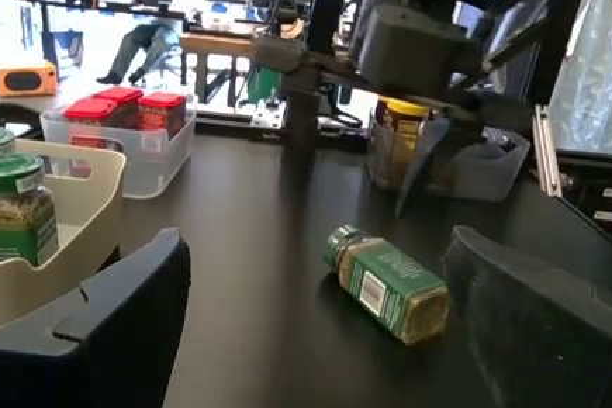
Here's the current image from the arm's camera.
Edge to edge, how wide is the jar? Approximately 2 inches
what length is the jar Approximately 4 inches
Camera-to-jar range? Approximately 13 inches
